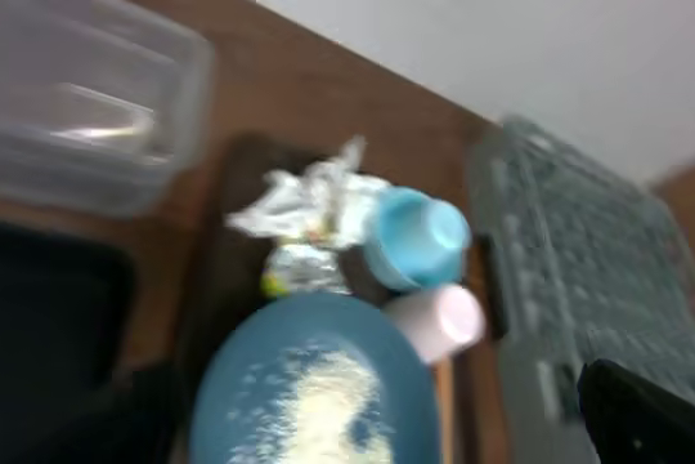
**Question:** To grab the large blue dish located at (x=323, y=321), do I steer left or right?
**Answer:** I'd say left.

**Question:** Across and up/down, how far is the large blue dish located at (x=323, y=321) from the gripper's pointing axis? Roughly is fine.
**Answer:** You'd move 5 centimeters left and 16 centimeters down.

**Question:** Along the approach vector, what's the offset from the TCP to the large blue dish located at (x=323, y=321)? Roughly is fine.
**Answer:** 23 centimeters from the fingertips.

